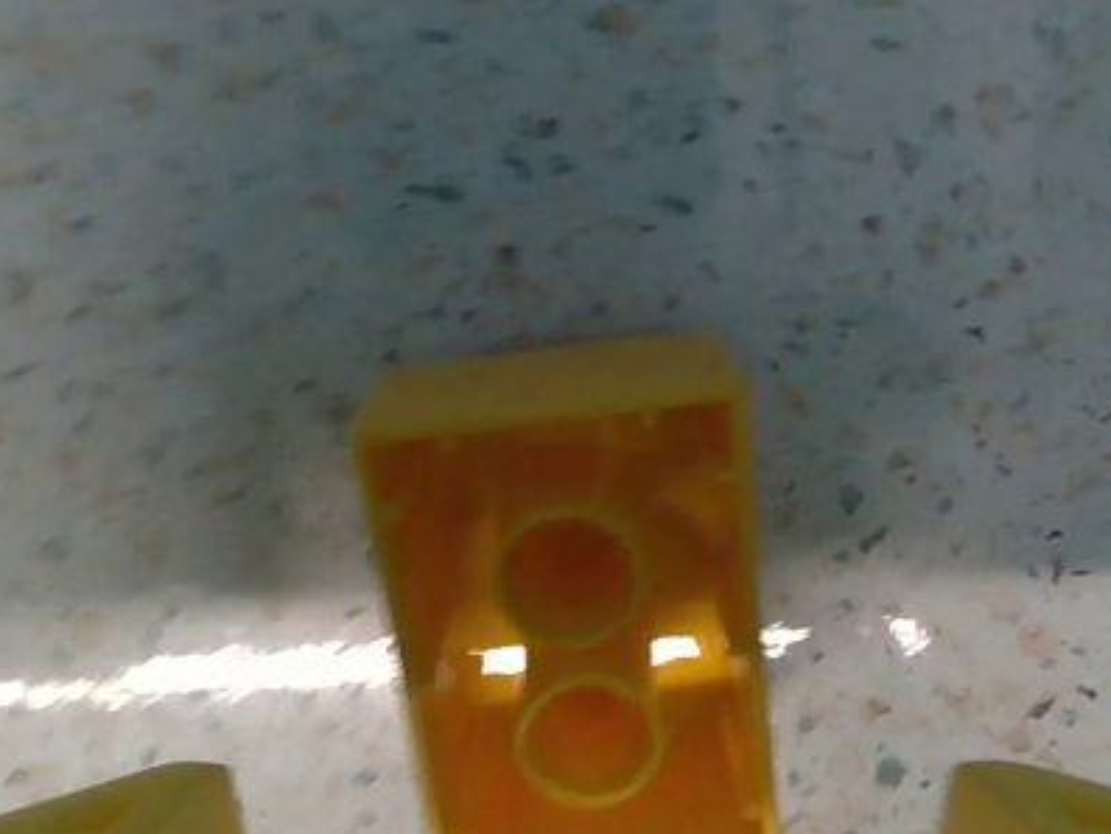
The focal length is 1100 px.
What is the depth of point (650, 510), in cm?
9.1
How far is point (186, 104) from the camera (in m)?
0.101
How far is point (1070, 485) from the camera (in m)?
0.113
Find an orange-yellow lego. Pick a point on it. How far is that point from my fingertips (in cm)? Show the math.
Where the fingertips would meet: at (588, 815), depth ≈ 9.3 cm
Orange-yellow lego: at (558, 496), depth ≈ 9.1 cm
Forward = object depth − fingertip depth = 9.1 − 9.3 = -0.2 cm
Right of the fingertips ≈ -0.3 cm
Down from the fingertips ≈ -2.7 cm
Distance = √(forward² + right² + down²) = √((-0.2)² + (-0.3)² + (-2.7)²) = 2.7 cm
